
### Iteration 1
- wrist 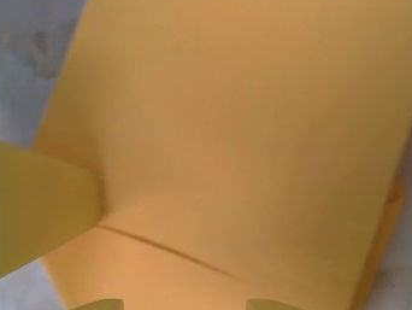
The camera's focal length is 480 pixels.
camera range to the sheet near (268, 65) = 13 centimeters
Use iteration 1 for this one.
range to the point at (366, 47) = 12 centimeters

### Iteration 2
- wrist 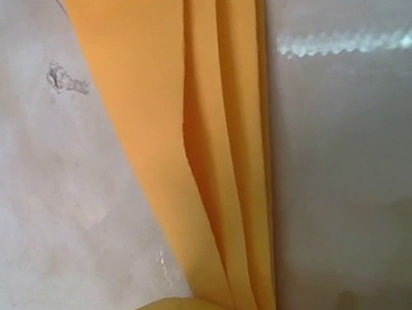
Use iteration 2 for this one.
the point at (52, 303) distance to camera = 13 centimeters
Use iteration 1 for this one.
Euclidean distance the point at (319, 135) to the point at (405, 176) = 2 centimeters
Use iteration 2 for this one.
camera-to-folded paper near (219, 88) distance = 8 centimeters
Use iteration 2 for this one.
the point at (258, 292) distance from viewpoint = 8 centimeters
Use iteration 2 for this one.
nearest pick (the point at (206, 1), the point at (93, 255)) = the point at (206, 1)
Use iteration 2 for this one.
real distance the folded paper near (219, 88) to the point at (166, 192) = 2 centimeters
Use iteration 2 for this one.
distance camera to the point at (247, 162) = 8 centimeters
